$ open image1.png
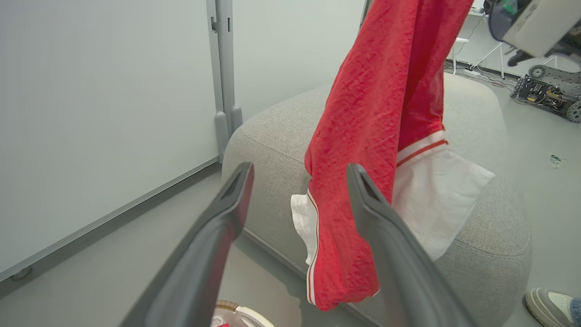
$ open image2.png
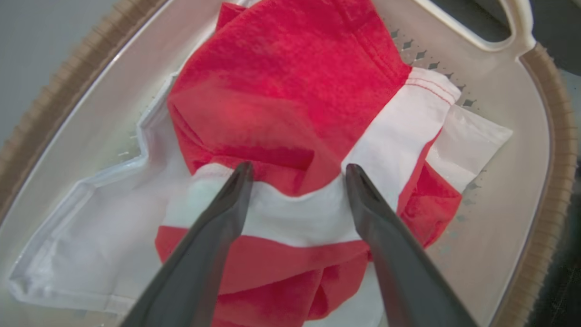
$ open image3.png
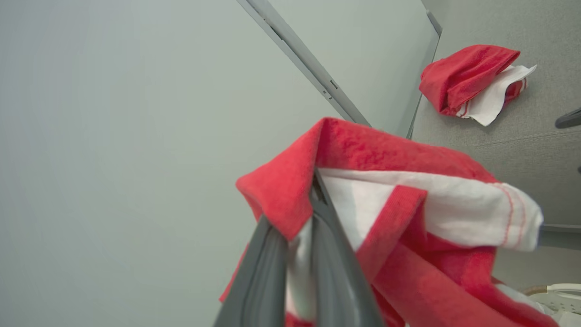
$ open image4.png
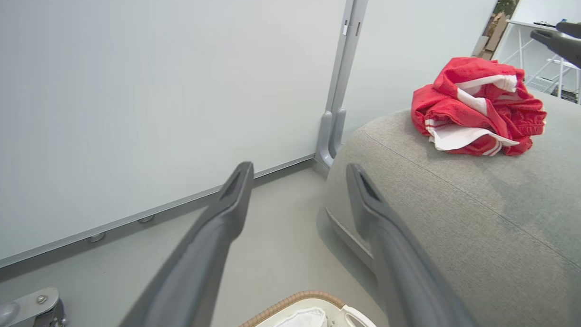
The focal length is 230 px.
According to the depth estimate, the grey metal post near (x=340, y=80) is 71.1 cm from the camera.
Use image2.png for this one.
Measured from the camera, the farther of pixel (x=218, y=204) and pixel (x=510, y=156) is pixel (x=510, y=156).
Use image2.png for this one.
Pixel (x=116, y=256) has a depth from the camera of 14.2 cm.
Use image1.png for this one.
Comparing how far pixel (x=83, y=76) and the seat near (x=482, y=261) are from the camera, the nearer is the seat near (x=482, y=261).
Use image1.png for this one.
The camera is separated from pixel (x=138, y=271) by 53.2 cm.
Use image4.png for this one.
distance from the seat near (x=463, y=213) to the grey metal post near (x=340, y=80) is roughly 51.9 cm
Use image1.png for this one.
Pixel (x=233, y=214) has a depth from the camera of 8.0 cm.
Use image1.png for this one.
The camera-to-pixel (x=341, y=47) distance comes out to 118.2 cm.
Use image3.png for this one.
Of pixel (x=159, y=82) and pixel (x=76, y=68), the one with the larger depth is pixel (x=159, y=82).
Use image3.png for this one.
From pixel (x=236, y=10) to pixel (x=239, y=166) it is 39.3 cm.
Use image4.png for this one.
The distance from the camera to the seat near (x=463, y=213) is 32.6 cm.
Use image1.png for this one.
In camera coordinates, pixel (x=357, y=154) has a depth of 22.8 cm.
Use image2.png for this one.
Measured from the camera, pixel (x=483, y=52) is 13.5 cm away.
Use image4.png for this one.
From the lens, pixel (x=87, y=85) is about 36.2 cm away.
